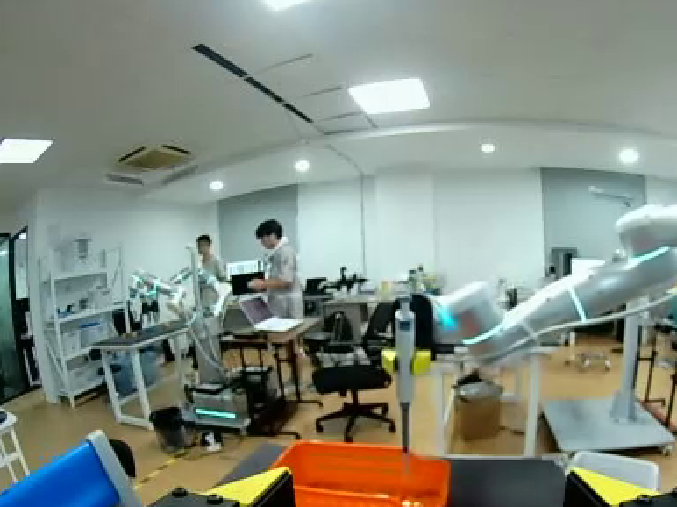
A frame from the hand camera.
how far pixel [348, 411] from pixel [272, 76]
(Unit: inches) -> That's roughly 101.1 in.
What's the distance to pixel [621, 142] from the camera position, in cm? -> Pixel [621, 142] sits about 318.3 cm away.
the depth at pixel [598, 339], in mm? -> I'd say 4085 mm.
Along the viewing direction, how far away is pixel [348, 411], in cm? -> About 251.2 cm from the camera.
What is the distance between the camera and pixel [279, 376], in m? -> The camera is 3.080 m from pixel [279, 376].
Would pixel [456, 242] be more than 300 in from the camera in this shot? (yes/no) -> no
